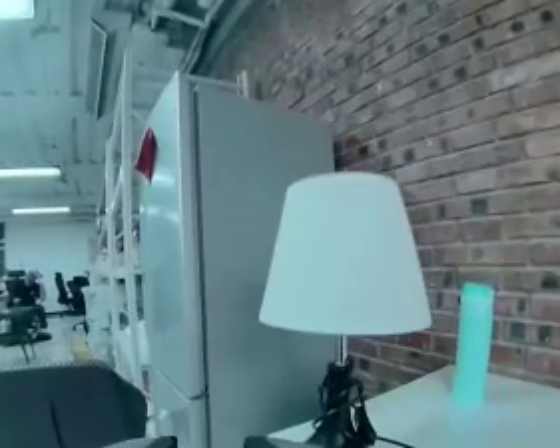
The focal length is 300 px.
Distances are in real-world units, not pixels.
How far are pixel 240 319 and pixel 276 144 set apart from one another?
0.517 meters

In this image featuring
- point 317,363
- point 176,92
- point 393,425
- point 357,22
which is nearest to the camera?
point 393,425

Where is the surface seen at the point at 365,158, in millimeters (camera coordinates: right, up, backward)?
(288, 222, -1035)

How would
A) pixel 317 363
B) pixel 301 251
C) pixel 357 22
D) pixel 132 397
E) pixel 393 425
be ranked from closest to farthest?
1. pixel 301 251
2. pixel 393 425
3. pixel 132 397
4. pixel 317 363
5. pixel 357 22

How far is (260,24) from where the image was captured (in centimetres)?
157.8

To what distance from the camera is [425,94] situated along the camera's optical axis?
862 millimetres

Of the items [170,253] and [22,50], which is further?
[22,50]

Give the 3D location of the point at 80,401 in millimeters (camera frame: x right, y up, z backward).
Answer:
(-429, -381, -487)

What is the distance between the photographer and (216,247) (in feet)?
2.425

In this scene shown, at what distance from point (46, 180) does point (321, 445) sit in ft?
15.137

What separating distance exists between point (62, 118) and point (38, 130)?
1.395 ft

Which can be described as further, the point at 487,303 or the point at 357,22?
the point at 357,22

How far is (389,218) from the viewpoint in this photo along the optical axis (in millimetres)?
337

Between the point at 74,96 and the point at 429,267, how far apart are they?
130.60 inches

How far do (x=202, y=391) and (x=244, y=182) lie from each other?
0.563 m

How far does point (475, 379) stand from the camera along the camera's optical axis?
0.491 metres

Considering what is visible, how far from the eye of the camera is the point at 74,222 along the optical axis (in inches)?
145.52

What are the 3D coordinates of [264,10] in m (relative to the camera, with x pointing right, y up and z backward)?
(-0.042, 1.171, -1.549)

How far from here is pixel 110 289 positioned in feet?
6.444

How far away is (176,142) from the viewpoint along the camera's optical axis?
0.735m

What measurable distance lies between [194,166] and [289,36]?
1.008m

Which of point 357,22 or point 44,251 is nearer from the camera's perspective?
point 357,22

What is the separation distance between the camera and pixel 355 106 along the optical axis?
3.520ft
